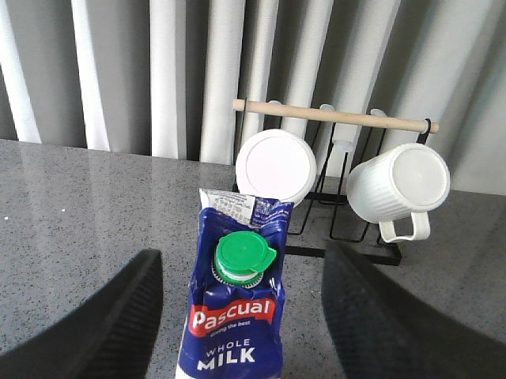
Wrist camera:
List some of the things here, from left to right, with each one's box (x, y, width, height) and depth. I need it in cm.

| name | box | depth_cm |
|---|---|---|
| blue milk carton | [176, 190, 117, 189] | 21.8 |
| black dish rack | [240, 109, 191, 157] | 51.9 |
| white mug | [346, 144, 104, 98] | 41.1 |

